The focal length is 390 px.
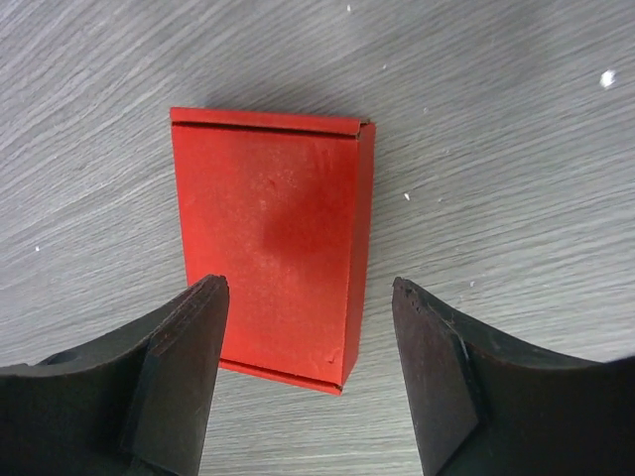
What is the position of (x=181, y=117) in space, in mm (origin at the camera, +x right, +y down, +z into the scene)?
(-56, -50, 158)

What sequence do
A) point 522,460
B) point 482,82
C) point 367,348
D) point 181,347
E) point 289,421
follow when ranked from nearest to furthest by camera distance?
point 522,460
point 181,347
point 482,82
point 367,348
point 289,421

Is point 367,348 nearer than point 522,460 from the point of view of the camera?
No

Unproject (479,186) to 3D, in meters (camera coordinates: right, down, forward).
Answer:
(0.066, -0.022, 0.159)

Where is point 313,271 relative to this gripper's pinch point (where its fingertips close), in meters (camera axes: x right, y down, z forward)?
(0.001, -0.005, 0.015)

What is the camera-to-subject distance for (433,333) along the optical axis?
9.9 cm

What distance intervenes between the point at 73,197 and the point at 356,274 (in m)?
0.173

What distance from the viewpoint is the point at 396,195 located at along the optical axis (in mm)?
170

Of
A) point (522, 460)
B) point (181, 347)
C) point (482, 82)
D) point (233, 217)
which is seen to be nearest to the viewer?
point (522, 460)

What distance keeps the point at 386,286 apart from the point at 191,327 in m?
0.107

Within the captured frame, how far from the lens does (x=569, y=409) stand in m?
0.051

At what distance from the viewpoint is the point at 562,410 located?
0.051 metres

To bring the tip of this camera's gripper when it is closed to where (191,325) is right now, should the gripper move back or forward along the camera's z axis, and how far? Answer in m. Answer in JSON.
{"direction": "back", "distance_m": 0.046}

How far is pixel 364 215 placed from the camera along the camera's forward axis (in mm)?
167

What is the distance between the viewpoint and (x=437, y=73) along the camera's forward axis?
149 mm

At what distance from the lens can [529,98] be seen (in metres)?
0.143

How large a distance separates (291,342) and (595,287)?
0.436ft

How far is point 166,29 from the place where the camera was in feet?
0.566

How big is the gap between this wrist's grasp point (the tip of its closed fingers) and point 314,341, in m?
0.040

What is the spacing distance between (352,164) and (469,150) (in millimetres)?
50

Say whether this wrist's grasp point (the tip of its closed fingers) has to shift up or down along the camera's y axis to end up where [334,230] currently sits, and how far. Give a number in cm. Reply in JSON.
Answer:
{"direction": "up", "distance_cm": 2.2}

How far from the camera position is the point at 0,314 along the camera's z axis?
289 millimetres

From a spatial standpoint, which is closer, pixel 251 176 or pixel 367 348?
pixel 251 176

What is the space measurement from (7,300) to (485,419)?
333 millimetres

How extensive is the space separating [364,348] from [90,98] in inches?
7.54

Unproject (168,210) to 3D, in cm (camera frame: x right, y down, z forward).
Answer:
(-8.1, -1.6, 20.9)

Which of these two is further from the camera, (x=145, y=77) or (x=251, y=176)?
(x=145, y=77)
